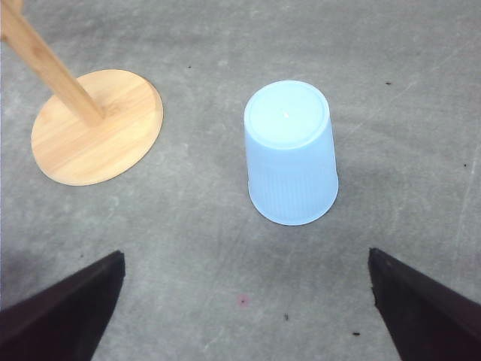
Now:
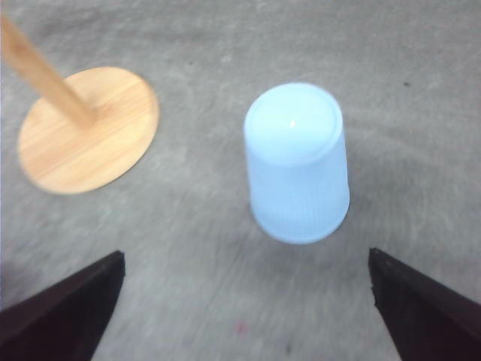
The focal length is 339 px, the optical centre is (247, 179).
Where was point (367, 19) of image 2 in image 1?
[352, 25]
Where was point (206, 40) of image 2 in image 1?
[204, 45]
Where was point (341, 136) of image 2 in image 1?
[329, 125]
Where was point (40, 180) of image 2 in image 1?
[53, 174]
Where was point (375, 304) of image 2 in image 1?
on the gripper
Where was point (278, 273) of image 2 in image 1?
[275, 252]
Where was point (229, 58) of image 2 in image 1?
[226, 61]
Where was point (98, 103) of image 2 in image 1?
[106, 102]
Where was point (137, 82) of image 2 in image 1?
[142, 82]
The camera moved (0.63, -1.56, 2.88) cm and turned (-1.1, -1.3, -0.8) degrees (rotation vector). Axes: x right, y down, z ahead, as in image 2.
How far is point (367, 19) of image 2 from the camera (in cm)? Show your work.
Match in image 1: (352, 25)
Lens distortion: small
Corrected for the turn = (352, 25) rotated by (1.1, 1.3, 0.8) degrees = (364, 17)
Shift in x = 364 - 367 = -3 px, too small to triangulate
Estimated depth: about 36.8 cm
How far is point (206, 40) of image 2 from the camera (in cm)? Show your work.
Match in image 1: (204, 45)
Lens distortion: small
Corrected for the turn = (204, 45) rotated by (1.1, 1.3, 0.8) degrees = (213, 37)
Shift in x = 213 - 206 = 7 px, too small to triangulate
Estimated depth: about 39.4 cm
